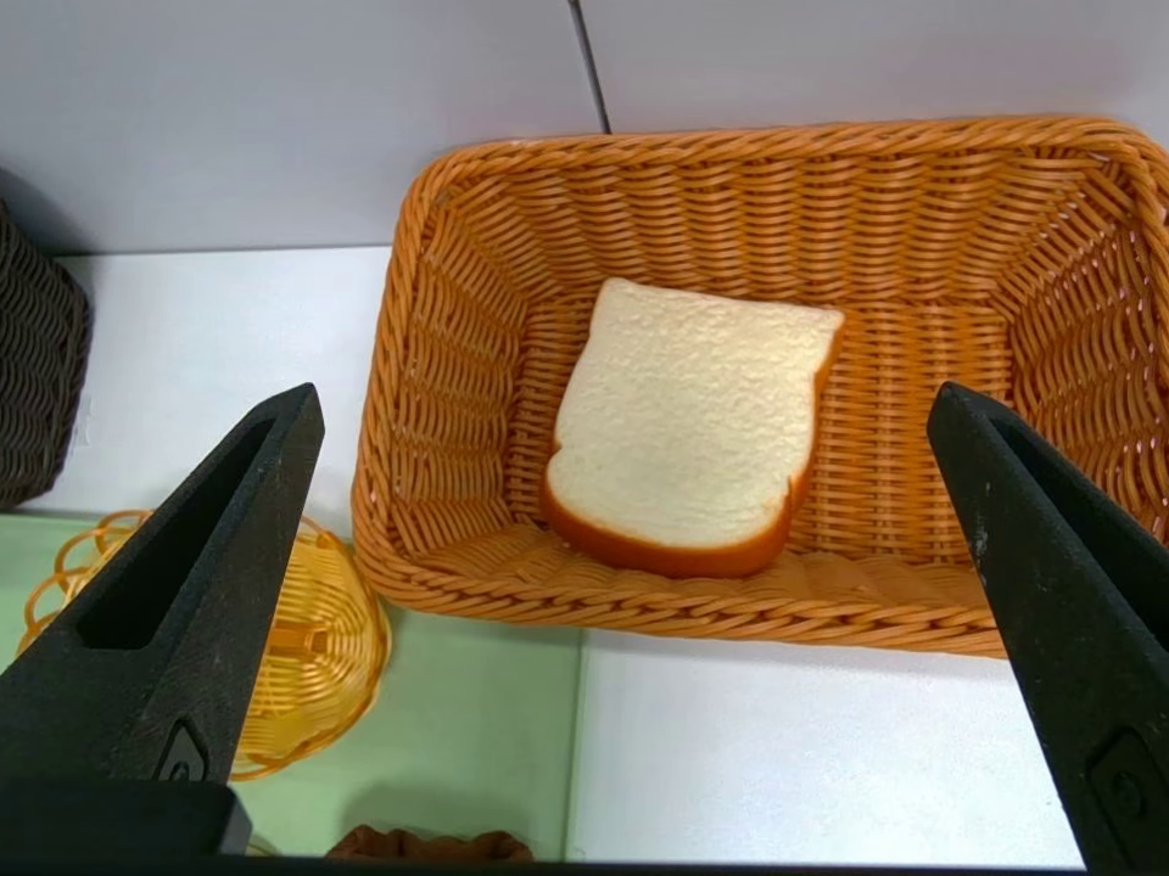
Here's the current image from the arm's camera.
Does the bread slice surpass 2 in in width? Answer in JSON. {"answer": true}
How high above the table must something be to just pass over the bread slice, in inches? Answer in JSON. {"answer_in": 3.2}
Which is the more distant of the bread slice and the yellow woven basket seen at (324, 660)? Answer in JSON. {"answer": "yellow woven basket"}
